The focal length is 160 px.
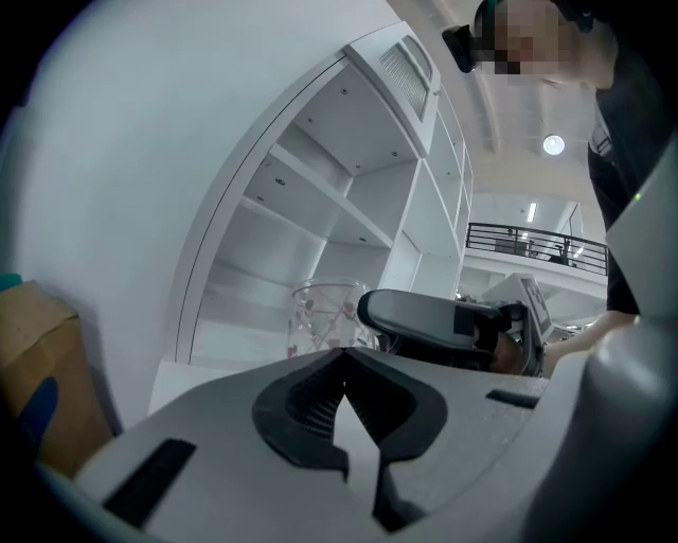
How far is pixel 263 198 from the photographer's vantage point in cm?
28.6

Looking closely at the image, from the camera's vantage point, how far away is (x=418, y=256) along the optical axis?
0.951 meters

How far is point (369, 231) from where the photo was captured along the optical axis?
0.267 metres

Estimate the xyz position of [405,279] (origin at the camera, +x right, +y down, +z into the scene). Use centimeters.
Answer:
(37.0, 4.7, 87.9)

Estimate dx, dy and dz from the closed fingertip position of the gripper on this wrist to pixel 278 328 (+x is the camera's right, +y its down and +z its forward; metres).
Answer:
(-0.140, 0.067, 0.205)

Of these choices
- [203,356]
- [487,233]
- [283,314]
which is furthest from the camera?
[487,233]

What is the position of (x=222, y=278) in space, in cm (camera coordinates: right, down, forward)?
(-27.4, 1.7, 32.4)

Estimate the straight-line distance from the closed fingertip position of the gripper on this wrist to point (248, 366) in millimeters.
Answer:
157

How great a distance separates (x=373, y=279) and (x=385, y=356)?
0.744 feet

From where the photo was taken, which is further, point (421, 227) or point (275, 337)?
point (421, 227)

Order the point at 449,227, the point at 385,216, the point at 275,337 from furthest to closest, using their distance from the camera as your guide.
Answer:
the point at 449,227 → the point at 385,216 → the point at 275,337

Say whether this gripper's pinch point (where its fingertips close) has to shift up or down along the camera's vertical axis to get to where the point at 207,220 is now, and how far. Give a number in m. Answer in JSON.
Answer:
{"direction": "up", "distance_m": 0.101}

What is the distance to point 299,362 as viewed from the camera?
0.276 feet

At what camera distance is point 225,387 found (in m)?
0.051

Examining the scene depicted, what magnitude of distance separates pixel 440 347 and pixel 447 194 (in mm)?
827

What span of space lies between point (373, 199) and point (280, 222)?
0.816 ft

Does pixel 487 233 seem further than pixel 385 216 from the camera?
Yes

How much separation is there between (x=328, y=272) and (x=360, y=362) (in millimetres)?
336

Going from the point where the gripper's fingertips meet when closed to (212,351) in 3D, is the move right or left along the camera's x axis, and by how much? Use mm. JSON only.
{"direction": "left", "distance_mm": 173}

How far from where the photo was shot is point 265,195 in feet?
0.874

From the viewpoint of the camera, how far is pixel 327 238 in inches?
16.90

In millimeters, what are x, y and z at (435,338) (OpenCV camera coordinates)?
(62, 44, 90)

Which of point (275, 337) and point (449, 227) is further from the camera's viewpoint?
point (449, 227)

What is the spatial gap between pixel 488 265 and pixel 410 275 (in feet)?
12.150

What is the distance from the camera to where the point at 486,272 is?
3.204 m

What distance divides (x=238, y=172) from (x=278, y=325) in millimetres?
297

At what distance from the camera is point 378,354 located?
9.5 cm
